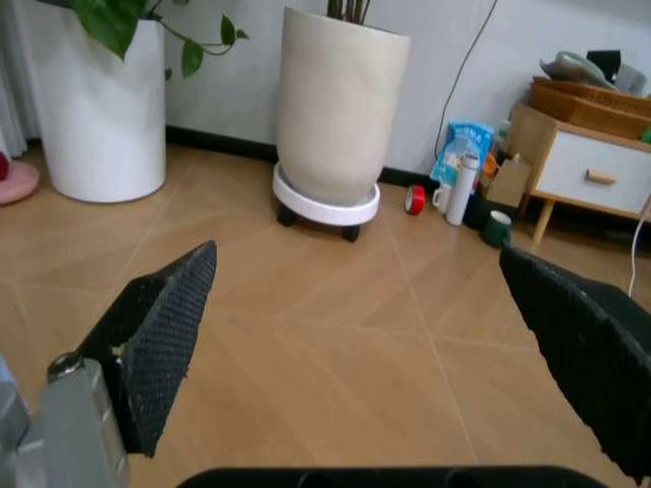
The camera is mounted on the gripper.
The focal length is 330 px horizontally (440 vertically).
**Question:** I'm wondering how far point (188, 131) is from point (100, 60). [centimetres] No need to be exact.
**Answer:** approx 58 cm

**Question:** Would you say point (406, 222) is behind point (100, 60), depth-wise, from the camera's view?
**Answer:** yes

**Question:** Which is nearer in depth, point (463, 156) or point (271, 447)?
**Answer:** Looks like point (271, 447).

